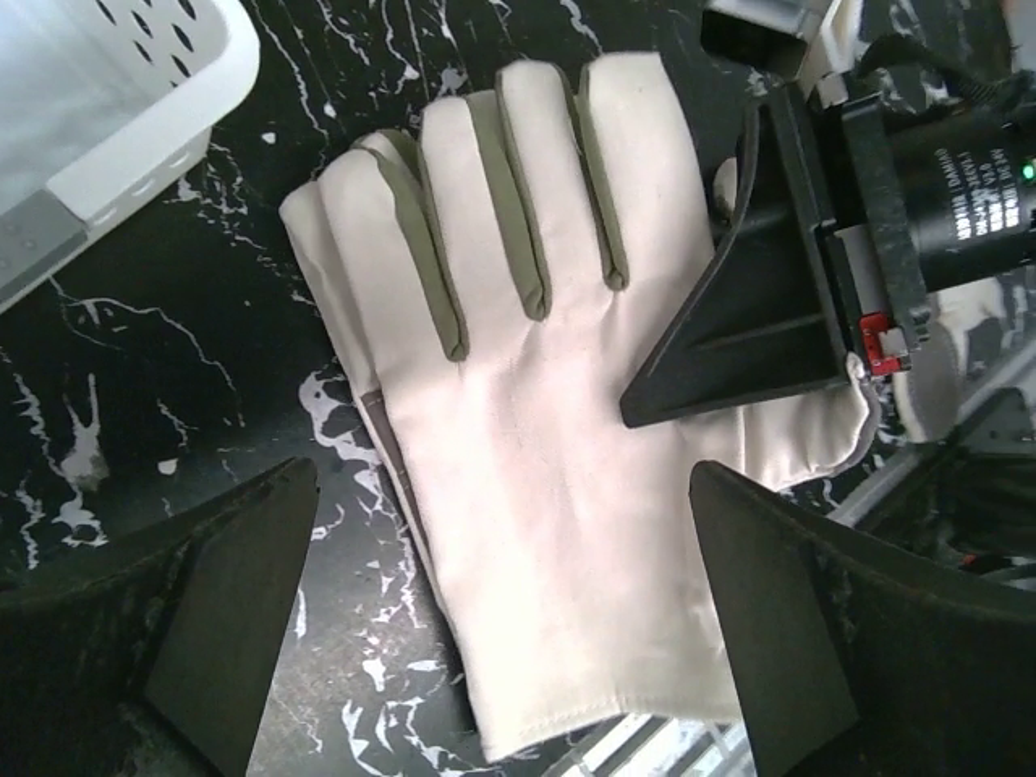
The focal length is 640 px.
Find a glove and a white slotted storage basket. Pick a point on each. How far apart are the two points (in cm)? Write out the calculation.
Glove: at (497, 267), depth ~ 22.2 cm
White slotted storage basket: at (117, 88), depth ~ 21.5 cm
Difference across the image ~ 14.4 cm
Depth difference = 22.2 - 21.5 = 0.7 cm
Total distance = sqrt(difference across the image**2 + depth difference**2) = sqrt(14.4**2 + 0.7**2) = 14.4 cm
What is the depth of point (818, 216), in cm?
20.3
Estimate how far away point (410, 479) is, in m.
0.242
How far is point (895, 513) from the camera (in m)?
0.379
